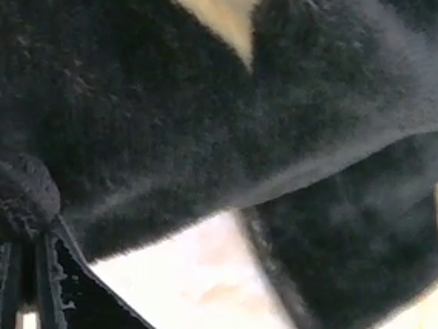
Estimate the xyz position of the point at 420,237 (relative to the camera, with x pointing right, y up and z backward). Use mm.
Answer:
(84, -31, -320)

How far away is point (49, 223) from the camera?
0.418 ft

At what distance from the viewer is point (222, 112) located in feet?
0.510

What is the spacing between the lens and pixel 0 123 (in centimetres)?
13.7

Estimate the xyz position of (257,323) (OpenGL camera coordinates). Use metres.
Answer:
(0.014, -0.066, -0.294)

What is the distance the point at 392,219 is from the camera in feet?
1.009

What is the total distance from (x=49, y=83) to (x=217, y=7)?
0.039 metres

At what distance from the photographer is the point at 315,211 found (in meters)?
0.288

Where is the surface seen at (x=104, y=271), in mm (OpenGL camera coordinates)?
(-44, -40, -251)

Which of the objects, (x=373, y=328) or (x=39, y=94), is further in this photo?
(x=373, y=328)

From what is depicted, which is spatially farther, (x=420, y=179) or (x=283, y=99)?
(x=420, y=179)

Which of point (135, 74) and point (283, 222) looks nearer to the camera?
point (135, 74)

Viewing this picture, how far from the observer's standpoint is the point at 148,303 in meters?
0.264

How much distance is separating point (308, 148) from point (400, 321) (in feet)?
0.633

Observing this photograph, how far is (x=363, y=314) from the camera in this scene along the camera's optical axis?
306mm

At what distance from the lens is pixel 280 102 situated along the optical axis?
159 mm

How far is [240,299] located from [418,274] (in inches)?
3.27

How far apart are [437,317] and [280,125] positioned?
0.721 ft

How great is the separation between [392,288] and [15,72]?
22.2cm

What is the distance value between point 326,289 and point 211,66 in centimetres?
17.2

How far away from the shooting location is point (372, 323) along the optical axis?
310 millimetres
